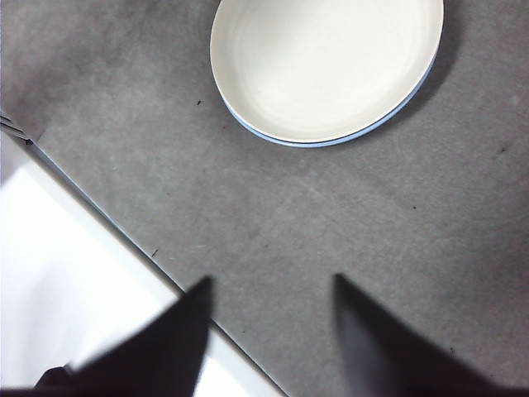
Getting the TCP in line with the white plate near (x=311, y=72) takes 37 millimeters to the right and 55 millimeters up.
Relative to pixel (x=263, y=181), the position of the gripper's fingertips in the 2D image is lower.
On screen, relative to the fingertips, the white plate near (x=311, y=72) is higher.
